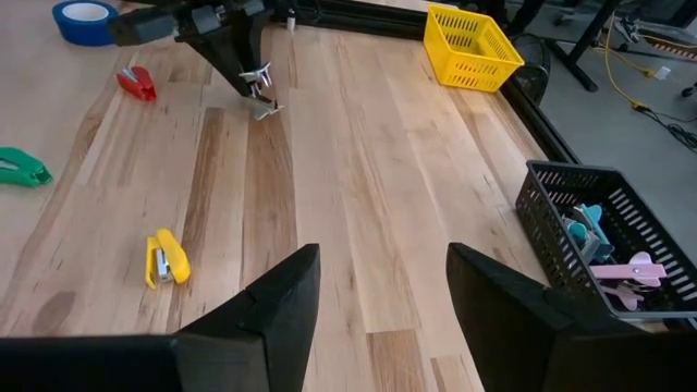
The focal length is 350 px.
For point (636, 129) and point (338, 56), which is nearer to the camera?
point (338, 56)

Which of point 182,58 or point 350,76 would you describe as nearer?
point 182,58

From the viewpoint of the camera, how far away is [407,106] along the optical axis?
0.454 metres

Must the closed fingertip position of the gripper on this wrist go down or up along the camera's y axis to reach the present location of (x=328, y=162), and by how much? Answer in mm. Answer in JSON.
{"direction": "up", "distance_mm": 53}

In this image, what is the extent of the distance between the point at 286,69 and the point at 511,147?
0.299 metres

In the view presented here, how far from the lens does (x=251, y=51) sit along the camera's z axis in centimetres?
34.8

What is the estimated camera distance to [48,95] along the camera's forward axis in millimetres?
334

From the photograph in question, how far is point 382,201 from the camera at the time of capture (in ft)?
1.108

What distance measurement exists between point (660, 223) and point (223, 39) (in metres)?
0.426

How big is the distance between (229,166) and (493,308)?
293 mm

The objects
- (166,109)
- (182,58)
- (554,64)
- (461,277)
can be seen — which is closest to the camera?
(461,277)

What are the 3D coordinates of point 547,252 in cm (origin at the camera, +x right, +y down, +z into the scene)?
(17.2, 4.9, 31.6)

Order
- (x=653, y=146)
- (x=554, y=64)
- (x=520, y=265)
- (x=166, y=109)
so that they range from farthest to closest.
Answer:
(x=554, y=64), (x=653, y=146), (x=166, y=109), (x=520, y=265)

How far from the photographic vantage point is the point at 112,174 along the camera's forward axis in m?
0.292

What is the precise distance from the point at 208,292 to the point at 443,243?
0.199m

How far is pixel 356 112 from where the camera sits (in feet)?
1.377

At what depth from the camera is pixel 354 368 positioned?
0.235 meters

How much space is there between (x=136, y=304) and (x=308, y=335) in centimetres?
19.8

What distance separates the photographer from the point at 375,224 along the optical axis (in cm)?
31.8

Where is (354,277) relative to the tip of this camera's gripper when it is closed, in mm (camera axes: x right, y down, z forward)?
(-11, 44, 170)

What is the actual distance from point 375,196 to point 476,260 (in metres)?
0.250

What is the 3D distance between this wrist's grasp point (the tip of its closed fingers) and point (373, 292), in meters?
0.174

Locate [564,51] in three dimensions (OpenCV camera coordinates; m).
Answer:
(1.850, -1.288, 3.110)

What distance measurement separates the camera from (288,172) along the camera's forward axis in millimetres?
336

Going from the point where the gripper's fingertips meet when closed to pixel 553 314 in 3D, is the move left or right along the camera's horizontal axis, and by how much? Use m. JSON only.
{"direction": "right", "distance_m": 0.025}

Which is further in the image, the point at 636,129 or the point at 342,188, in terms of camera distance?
the point at 636,129

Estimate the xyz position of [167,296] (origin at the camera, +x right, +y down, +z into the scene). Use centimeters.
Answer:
(-12.8, 6.8, 23.9)
